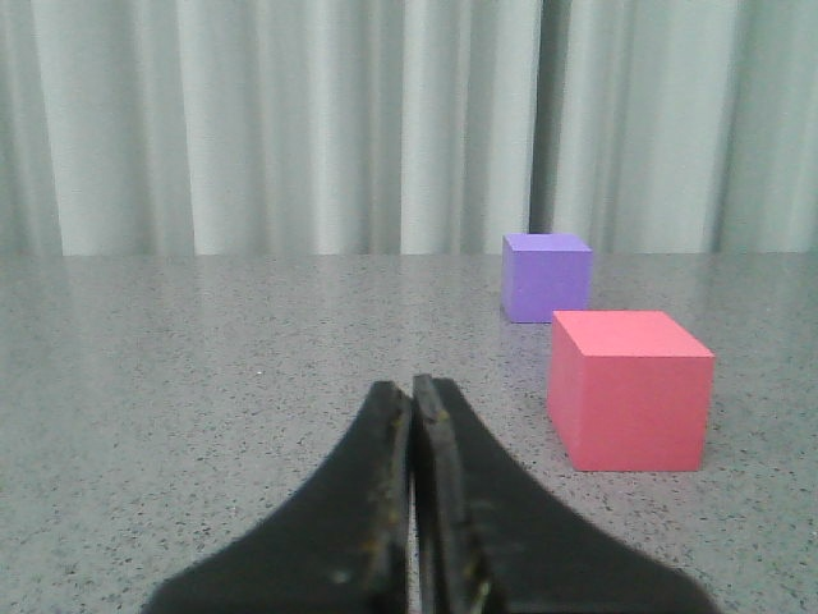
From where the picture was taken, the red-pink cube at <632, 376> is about 11.3 inches away.
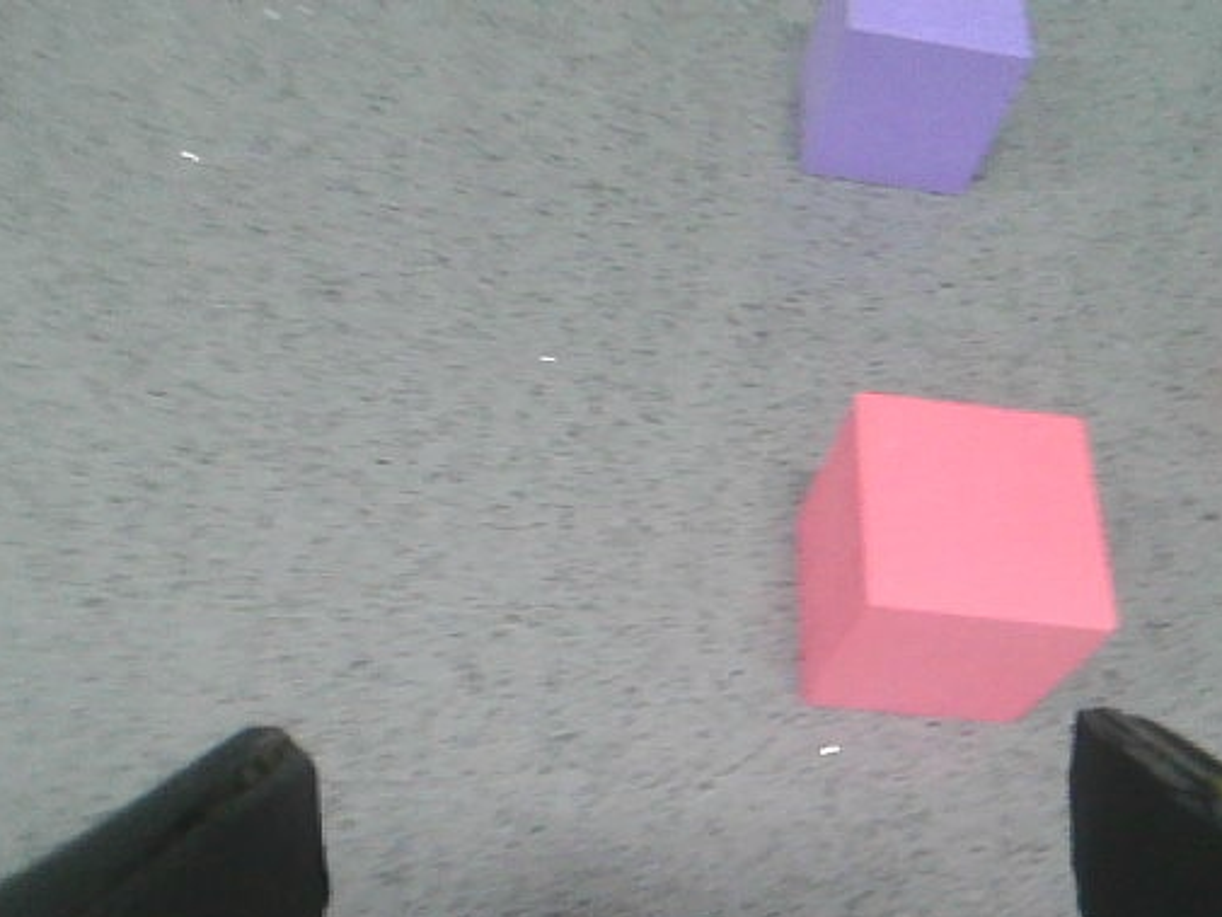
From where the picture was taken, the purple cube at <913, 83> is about 15.2 inches away.
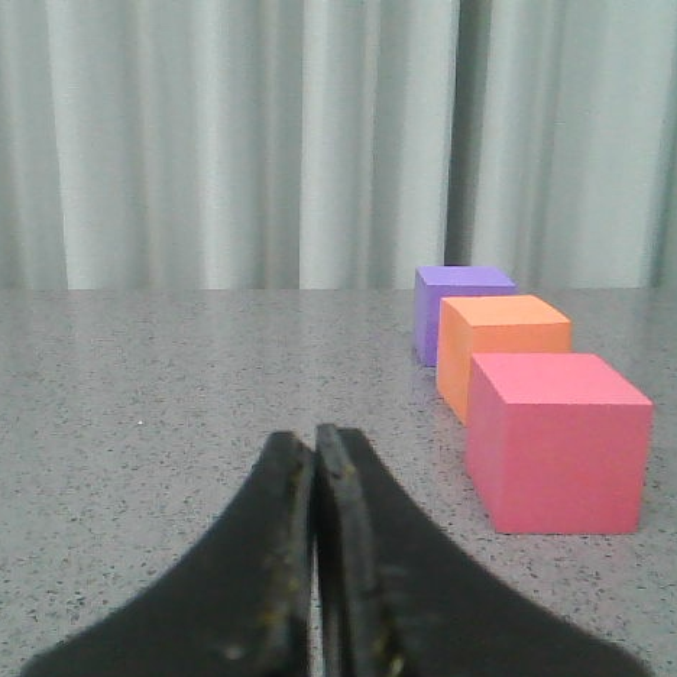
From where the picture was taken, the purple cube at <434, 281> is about 19.3 inches away.
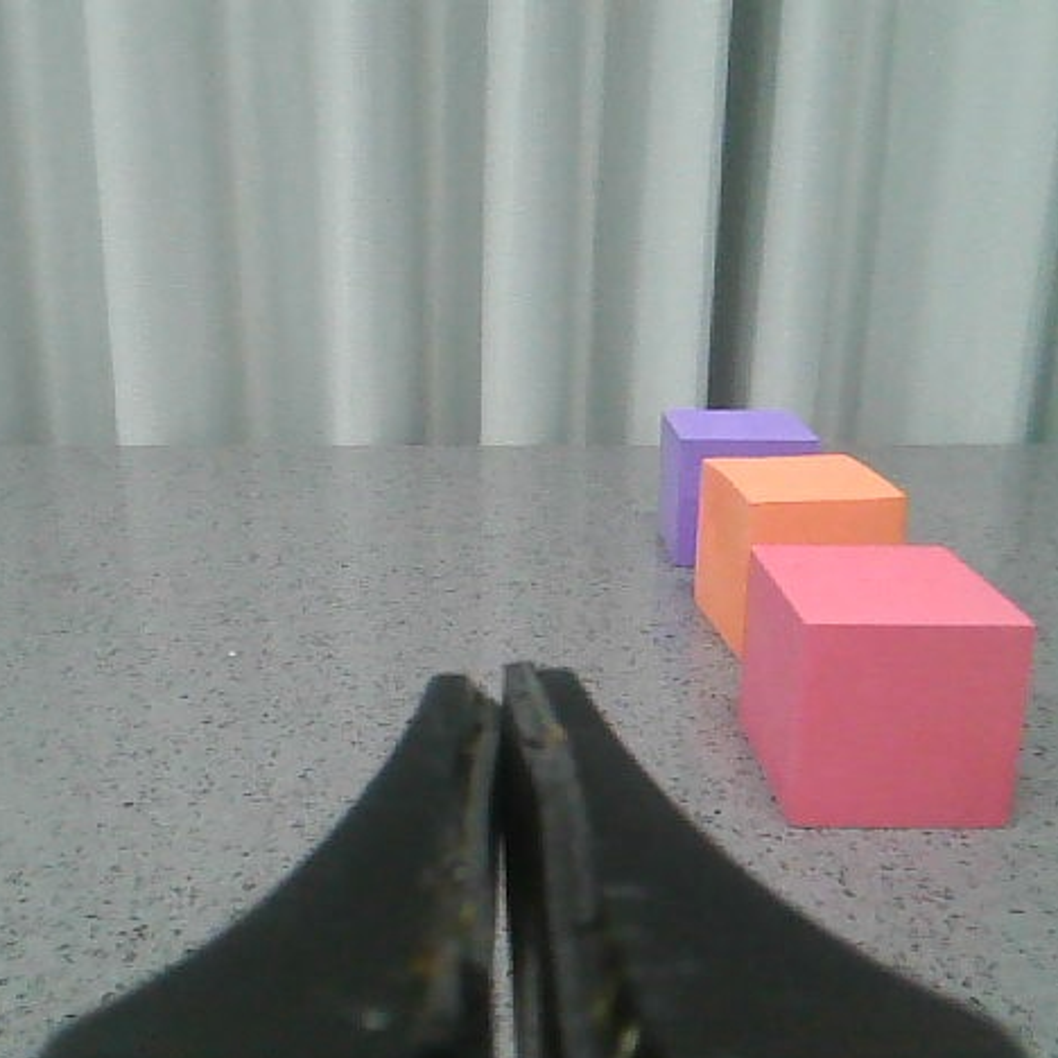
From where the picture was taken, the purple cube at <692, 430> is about 19.6 inches away.
